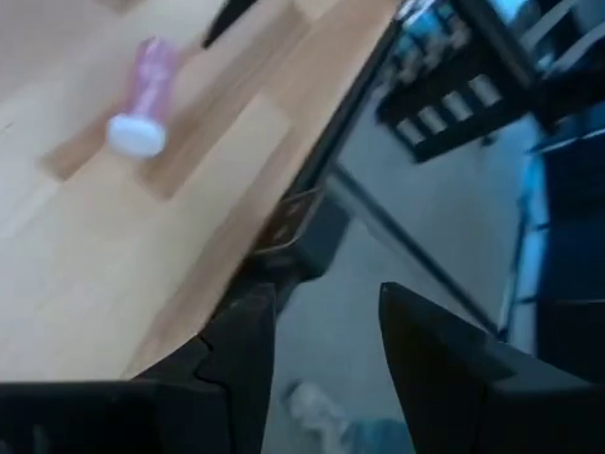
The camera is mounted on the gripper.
Camera-to-spot at <243, 28> range in cm? Return JSON. Answer: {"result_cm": 29.2}
I'd like the distance from the camera to the spot at <536, 155>. Answer in cm. Return JSON. Answer: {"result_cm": 266.7}
What's the camera depth reading for the spot at <149, 58> in cm? Return JSON. Answer: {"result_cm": 23.3}
